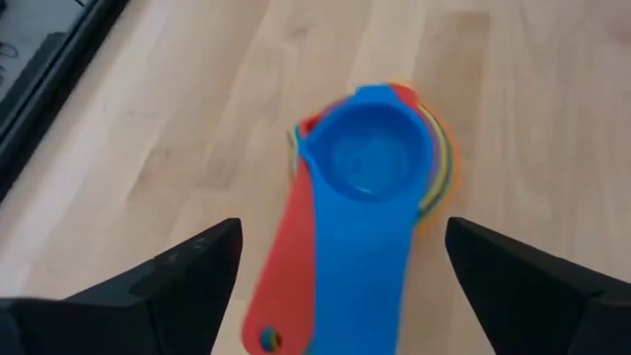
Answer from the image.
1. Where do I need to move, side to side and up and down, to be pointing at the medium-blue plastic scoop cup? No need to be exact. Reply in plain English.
Needs 1 centimeter right and 2 centimeters up to point at the medium-blue plastic scoop cup.
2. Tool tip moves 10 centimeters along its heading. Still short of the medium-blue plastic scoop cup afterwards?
no
